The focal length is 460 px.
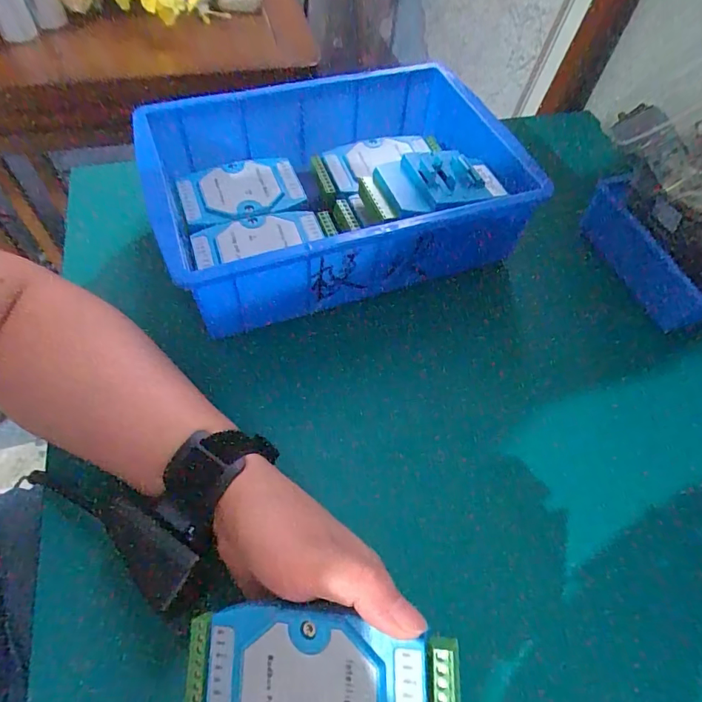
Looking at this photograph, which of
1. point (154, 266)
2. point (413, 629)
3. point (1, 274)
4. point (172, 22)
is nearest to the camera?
point (413, 629)

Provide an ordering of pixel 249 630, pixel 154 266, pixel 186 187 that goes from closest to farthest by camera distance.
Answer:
pixel 249 630
pixel 186 187
pixel 154 266

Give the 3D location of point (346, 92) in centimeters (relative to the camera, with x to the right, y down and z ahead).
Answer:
(-0.4, -24.1, 43.2)

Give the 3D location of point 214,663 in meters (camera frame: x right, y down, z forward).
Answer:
(-0.064, 0.145, 0.216)

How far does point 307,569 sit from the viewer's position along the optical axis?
0.204m

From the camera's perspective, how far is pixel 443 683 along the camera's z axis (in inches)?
7.30

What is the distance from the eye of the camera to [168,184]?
397 millimetres

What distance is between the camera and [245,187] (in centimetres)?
39.7

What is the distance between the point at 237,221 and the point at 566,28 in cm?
53.9

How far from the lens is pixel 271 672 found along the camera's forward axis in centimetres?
20.4

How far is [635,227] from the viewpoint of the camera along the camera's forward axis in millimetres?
370

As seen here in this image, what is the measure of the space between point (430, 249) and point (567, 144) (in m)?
0.217

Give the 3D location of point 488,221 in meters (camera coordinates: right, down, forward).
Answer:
(0.103, -0.098, 0.348)

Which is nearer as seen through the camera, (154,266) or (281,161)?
(281,161)

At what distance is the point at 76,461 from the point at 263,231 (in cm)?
20.9

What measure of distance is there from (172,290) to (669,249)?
18.33 inches

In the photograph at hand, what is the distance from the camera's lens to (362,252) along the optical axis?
1.103ft

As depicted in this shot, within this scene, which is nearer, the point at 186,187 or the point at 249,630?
the point at 249,630

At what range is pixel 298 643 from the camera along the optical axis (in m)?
0.203

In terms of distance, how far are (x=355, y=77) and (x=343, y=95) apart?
1.8 cm

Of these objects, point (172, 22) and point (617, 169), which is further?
point (172, 22)

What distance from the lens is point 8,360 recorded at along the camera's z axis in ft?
0.976

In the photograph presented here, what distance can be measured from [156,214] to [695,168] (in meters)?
0.448
